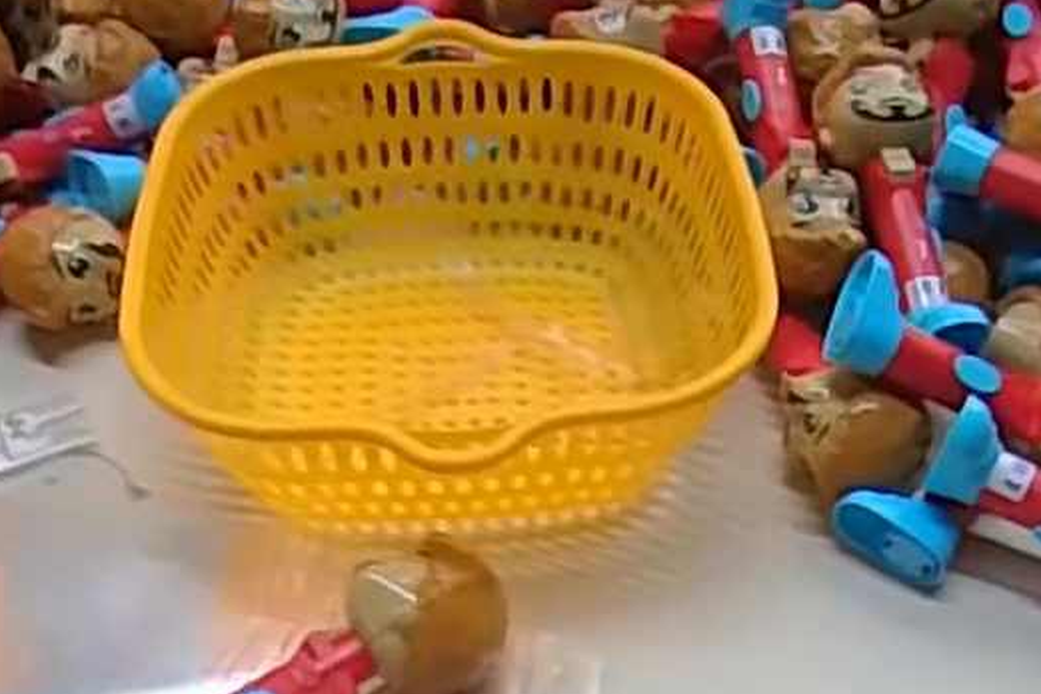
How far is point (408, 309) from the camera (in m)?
0.43
